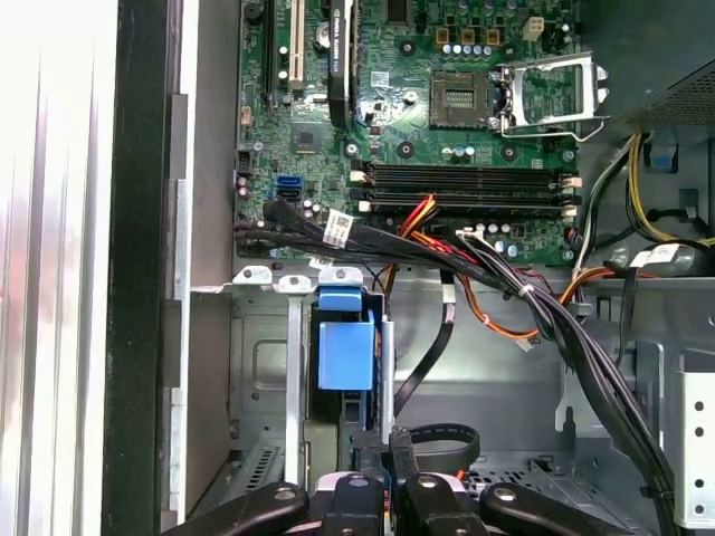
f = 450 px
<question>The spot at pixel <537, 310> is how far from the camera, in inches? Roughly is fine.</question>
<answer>Roughly 10 inches from the viewpoint.</answer>
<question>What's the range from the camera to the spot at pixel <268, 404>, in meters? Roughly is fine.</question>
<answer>About 0.32 meters from the camera.</answer>
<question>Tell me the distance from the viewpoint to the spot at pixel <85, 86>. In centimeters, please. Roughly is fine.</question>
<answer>The depth is 33 centimeters.</answer>
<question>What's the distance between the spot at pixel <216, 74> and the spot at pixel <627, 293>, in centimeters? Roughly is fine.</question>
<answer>Looks like 27 centimeters.</answer>
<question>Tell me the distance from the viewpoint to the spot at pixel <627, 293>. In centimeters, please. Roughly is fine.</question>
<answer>24 centimeters or so.</answer>
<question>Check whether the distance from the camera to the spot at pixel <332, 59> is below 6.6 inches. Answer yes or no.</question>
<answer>no</answer>
